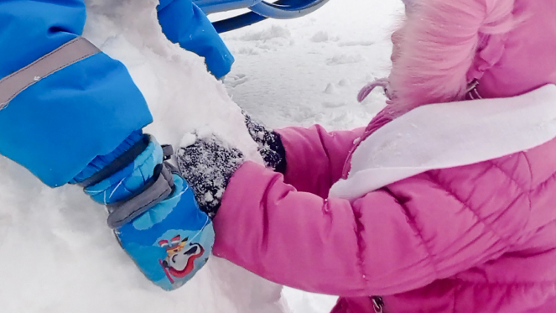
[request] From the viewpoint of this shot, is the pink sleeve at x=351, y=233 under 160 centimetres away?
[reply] yes
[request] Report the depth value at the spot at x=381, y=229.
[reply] 123 centimetres
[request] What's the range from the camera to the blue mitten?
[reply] 114 centimetres
